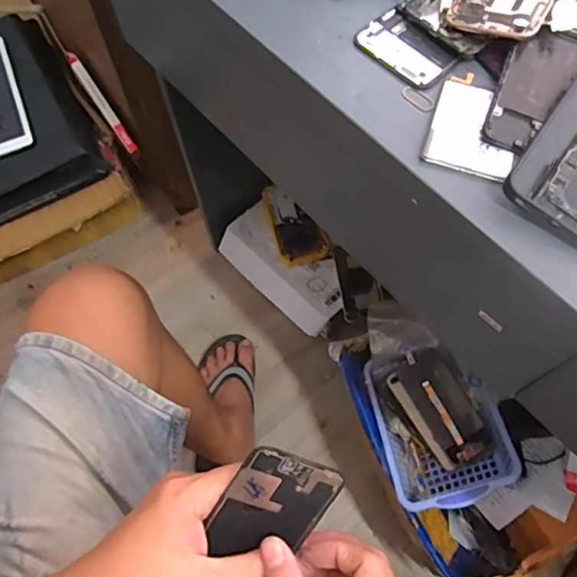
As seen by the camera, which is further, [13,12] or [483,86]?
[13,12]

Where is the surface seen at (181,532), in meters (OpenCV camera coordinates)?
(-0.064, 0.147, 0.334)

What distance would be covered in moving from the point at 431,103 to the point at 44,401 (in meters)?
0.404

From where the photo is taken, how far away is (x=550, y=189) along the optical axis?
1.039 ft

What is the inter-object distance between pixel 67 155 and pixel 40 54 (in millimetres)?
221

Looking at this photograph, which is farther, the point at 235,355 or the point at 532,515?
the point at 235,355

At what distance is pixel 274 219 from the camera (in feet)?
3.367

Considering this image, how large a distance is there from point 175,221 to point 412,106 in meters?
0.892

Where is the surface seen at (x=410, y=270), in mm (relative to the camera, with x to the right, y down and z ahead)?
(182, -27, 790)

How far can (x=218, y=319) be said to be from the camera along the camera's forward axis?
1.074 metres

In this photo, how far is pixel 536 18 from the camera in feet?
1.183

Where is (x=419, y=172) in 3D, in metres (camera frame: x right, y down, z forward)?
(0.087, -0.077, 0.347)

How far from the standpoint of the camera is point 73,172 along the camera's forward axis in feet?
3.246

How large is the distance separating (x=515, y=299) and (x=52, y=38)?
37.53 inches

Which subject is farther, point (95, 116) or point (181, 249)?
point (181, 249)

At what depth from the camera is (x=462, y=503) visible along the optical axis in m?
0.685

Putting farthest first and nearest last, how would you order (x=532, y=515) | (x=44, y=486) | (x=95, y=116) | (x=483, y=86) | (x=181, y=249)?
(x=181, y=249) → (x=95, y=116) → (x=532, y=515) → (x=44, y=486) → (x=483, y=86)

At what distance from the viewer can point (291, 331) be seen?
1.052 metres

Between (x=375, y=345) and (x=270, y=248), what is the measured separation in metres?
0.315

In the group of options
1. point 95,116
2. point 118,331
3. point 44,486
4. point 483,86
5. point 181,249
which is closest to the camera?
point 483,86

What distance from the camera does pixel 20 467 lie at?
47.6 centimetres

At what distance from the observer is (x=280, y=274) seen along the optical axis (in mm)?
1004

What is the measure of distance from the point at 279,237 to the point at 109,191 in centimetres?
32.6
